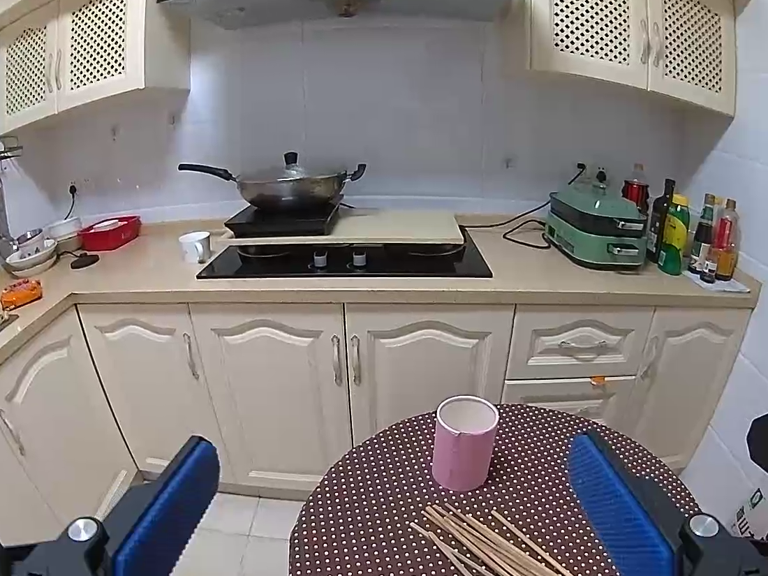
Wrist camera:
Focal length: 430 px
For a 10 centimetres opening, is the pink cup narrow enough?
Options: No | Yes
Yes
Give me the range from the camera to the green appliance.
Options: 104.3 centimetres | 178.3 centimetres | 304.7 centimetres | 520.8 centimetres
104.3 centimetres
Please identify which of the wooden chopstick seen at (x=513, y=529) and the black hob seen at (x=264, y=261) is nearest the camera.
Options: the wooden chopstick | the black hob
the wooden chopstick
